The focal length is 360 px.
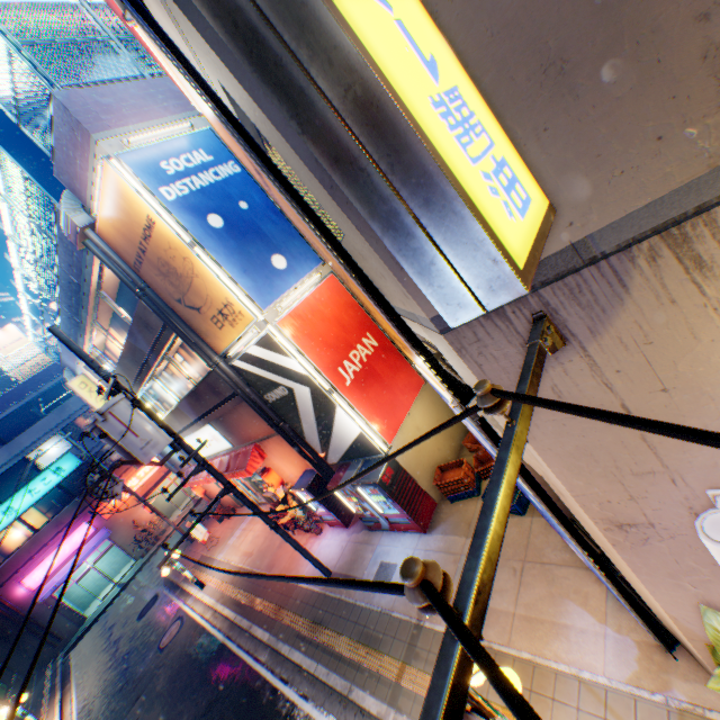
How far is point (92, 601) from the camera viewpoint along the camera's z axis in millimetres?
28250

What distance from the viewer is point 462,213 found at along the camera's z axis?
1.33 meters

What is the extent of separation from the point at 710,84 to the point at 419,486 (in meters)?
9.49

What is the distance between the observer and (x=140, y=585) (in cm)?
2384

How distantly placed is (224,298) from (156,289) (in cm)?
262

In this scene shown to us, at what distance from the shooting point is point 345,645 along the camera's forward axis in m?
8.46

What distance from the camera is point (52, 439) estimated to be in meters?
27.7

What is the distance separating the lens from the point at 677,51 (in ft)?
4.67

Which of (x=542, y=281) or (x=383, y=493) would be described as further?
(x=383, y=493)

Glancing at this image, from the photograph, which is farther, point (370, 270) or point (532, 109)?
point (370, 270)

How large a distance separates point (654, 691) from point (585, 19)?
7.05 metres

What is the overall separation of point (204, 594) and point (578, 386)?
18.5 m

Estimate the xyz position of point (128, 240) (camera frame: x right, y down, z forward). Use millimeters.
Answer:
(-5619, -2912, 8750)

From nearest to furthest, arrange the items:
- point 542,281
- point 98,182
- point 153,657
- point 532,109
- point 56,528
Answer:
1. point 532,109
2. point 542,281
3. point 98,182
4. point 153,657
5. point 56,528

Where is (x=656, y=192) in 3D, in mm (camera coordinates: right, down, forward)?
(1414, -797, 1718)

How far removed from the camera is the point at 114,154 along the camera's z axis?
747 centimetres

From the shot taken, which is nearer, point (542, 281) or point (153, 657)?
point (542, 281)

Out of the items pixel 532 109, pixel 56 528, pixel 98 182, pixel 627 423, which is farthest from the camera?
pixel 56 528

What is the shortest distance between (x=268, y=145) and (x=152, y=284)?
6.55 metres

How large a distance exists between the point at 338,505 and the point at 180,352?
8.54m

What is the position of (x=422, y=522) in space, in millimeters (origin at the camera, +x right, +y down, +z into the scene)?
(1641, 4272, 9461)

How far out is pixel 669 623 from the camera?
4.09 meters

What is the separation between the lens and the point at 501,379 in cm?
285
